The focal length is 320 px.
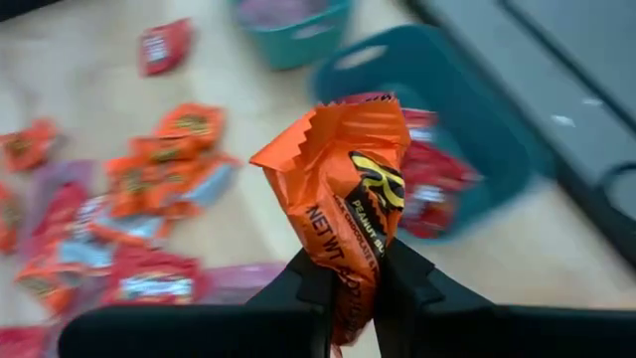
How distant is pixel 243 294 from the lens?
307mm

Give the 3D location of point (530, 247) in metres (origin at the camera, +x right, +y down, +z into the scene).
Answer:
(0.212, 0.067, 0.320)

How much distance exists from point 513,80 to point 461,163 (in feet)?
0.743

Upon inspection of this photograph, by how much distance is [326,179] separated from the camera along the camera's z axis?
0.251ft

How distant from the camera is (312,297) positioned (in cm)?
6.1

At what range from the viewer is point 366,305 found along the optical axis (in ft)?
0.259

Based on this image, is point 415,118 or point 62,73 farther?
point 62,73

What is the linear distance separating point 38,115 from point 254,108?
264mm

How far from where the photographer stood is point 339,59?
320 millimetres

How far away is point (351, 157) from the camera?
8.0 centimetres

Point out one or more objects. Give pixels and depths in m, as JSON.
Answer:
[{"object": "orange candy", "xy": [342, 184], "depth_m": 0.076}]

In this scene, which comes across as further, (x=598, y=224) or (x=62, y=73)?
(x=62, y=73)

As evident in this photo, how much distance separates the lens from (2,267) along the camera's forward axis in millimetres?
321

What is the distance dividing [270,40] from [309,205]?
314 mm

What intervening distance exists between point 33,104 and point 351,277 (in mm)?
494

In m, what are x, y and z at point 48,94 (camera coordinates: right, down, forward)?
(-0.339, -0.107, 0.397)

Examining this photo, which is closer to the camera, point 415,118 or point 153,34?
point 415,118

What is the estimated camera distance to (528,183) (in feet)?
0.881
